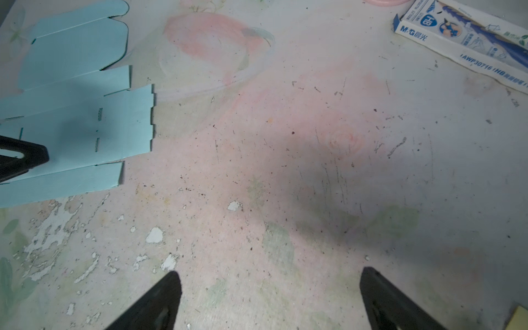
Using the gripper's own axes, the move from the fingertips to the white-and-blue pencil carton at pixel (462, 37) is eight inches right, five inches up and seven inches forward.
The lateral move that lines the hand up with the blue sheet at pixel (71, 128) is eleven inches left.
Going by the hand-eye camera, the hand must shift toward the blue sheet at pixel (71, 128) up.
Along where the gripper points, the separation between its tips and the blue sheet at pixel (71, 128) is nine inches.
